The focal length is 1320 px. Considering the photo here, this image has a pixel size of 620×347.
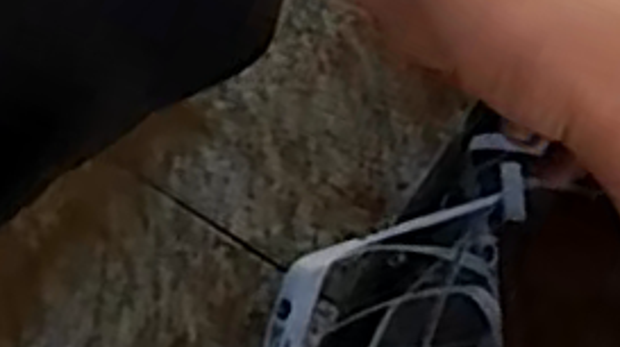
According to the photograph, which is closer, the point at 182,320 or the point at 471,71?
the point at 471,71

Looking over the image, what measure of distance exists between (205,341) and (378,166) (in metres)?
0.118

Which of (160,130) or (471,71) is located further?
(160,130)

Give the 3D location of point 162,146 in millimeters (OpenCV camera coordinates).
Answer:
(-71, -13, 633)

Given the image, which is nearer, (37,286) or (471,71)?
(471,71)

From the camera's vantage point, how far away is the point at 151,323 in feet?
1.978

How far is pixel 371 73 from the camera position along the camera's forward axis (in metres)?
0.653

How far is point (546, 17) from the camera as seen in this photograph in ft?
1.292

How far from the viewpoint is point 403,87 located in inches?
25.52

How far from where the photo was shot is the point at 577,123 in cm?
41.0

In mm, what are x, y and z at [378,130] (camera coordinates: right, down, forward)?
(33, -21, 642)

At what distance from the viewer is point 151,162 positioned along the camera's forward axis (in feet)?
2.063

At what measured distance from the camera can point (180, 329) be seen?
603mm

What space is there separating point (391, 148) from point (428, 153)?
18mm

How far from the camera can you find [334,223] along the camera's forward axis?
62.3 cm

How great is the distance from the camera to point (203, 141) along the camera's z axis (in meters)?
0.636

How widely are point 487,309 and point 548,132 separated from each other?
24.4 centimetres

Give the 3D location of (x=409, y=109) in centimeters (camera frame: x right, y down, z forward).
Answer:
(4.9, -3.1, 64.5)

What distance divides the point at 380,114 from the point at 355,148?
22 mm

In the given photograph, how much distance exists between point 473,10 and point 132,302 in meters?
0.276

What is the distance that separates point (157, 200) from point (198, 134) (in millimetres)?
39
